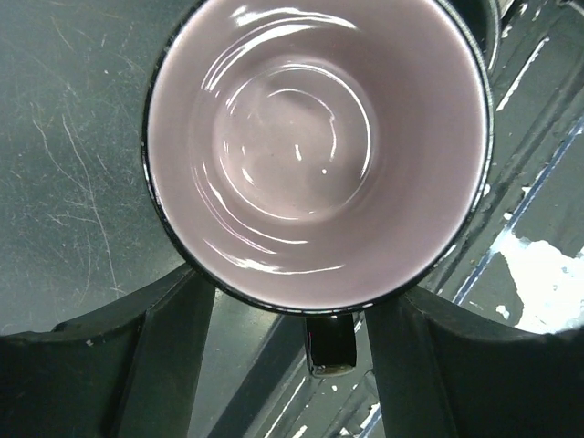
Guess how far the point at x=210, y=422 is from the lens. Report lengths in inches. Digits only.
7.9

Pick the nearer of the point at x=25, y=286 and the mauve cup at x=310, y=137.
mauve cup at x=310, y=137

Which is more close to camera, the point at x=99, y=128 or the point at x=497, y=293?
point at x=99, y=128

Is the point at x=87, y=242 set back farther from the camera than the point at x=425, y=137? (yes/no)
yes

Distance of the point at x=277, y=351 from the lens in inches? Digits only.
7.7

